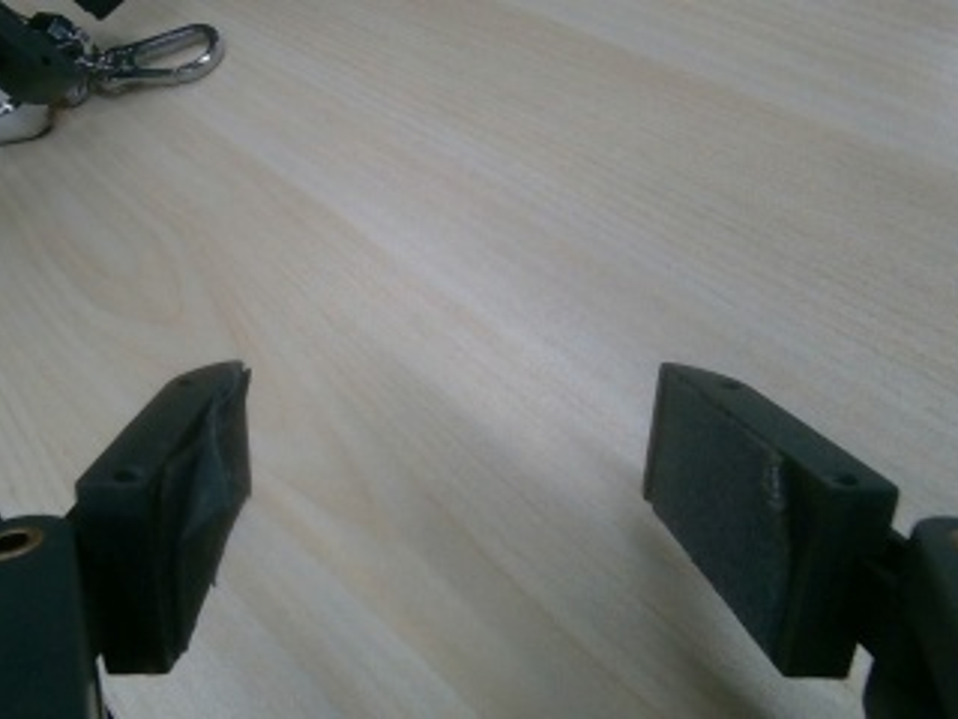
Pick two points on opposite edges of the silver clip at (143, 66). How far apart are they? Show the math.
Real span ≈ 4.5 cm
Edge pixels: (94, 82), (220, 44)
Apparent span = √((220 − 94)² + (82 − 44)²) = 132 px
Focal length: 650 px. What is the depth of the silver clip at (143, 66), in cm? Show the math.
Distance = focal length × real span / apparent span = 650 × 4.5 / 132 = 22.2 cm
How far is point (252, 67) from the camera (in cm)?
20.6
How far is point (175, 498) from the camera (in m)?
0.07
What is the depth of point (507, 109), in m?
0.17
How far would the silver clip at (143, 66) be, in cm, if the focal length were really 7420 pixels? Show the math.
Distance = focal length × real span / apparent span = 7420 × 4.5 / 132 = 253.0 cm
